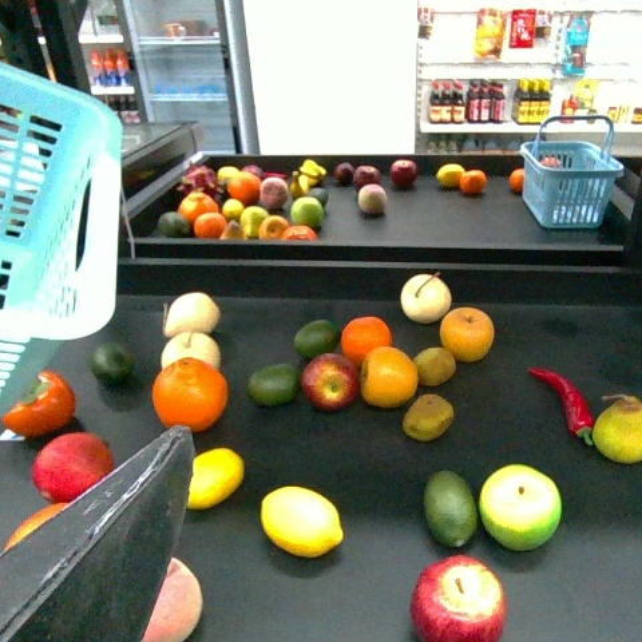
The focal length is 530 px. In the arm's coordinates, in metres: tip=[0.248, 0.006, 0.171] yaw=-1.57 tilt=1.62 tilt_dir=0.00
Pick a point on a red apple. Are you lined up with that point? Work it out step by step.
Red apple: at (456, 602)
Where the gripper would land, going straight down: below the picture
Offset right in the picture ≈ 0.051 m
Offset up in the picture ≈ 0.215 m
Picture right, in the arm's axes = (cos(yaw), sin(yaw)) = (cos(-1.57), sin(-1.57)) = (0.001, -1.000)
Picture up, in the arm's axes = (-sin(yaw), cos(yaw)) = (1.000, 0.001)
Move = offset right × picture right + offset up × picture up = 0.051 × (0.001, -1.000) + 0.215 × (1.000, 0.001) = (0.215, -0.051) m
New position = tip + move = (0.248, 0.006) + (0.215, -0.051) = (0.463, -0.045) m
Length of the move = √(0.215² + (-0.051)²) = 0.221 m
Lined up (within 0.02 m)? 0.221 ≥ 0.02, so no
